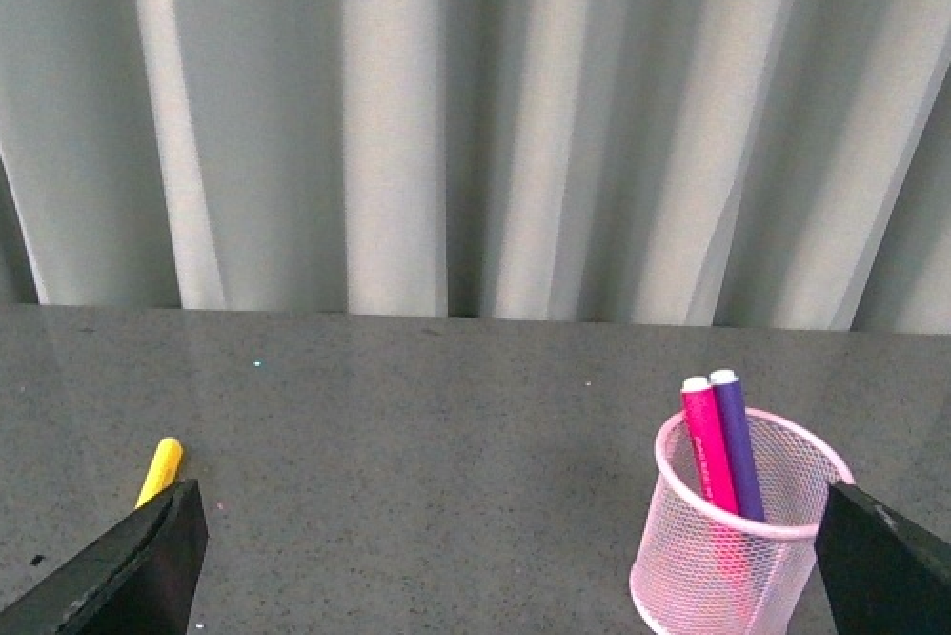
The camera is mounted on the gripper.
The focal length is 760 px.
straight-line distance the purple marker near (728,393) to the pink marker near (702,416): 1.5 cm
